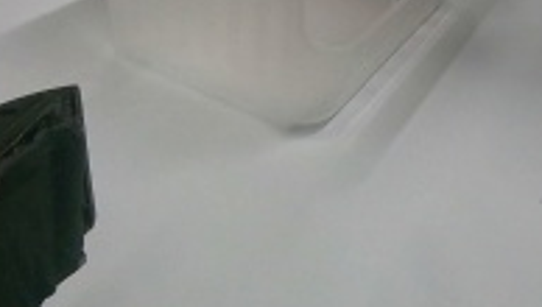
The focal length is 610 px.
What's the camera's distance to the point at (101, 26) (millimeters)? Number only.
345
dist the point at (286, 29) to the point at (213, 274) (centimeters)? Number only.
10.0
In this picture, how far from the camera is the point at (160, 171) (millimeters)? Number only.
263
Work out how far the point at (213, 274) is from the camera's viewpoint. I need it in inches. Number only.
8.9
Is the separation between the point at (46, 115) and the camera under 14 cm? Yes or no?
yes
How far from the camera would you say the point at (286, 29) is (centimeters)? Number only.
24.6
